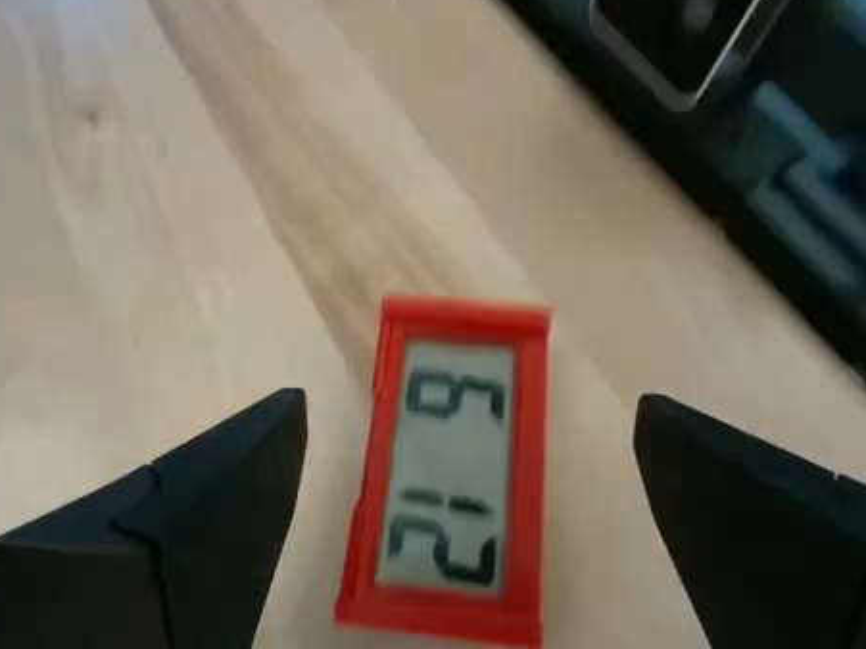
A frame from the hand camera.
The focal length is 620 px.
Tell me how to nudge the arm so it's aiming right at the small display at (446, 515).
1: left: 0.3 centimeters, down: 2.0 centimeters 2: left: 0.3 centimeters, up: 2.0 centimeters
1: left: 0.3 centimeters, down: 2.0 centimeters
